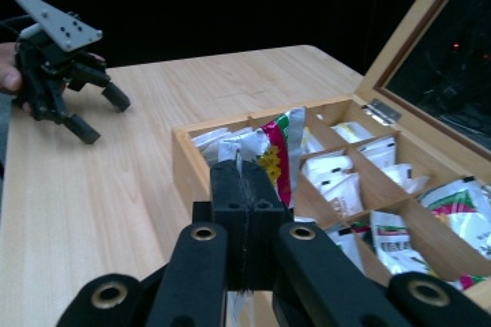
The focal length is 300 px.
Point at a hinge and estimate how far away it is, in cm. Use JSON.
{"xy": [377, 108], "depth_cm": 33.3}
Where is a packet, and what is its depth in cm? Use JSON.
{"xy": [457, 202], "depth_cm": 24.8}
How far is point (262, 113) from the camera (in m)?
0.312
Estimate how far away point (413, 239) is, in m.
0.235
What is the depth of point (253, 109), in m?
0.454
